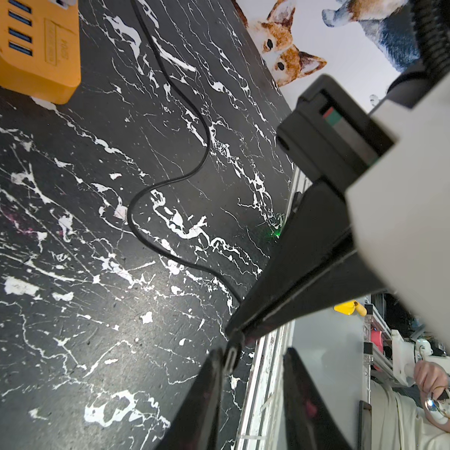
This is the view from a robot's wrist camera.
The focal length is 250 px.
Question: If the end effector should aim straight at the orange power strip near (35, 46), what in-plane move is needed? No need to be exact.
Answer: left by 161mm, then up by 111mm

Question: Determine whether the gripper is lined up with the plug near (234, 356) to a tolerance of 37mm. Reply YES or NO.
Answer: YES

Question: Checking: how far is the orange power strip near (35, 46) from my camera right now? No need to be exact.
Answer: 183mm

